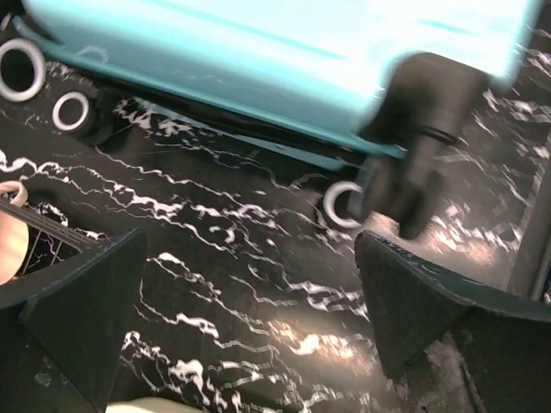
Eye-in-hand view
Operator: Say whether the arm needs to shift left or right to align with the black caster wheel at (338,217).
Robot: Right
Operator: Teleop check — nudging the hand 40 centimetres forward, would it still be short of the black caster wheel at (338,217)?
Robot: No
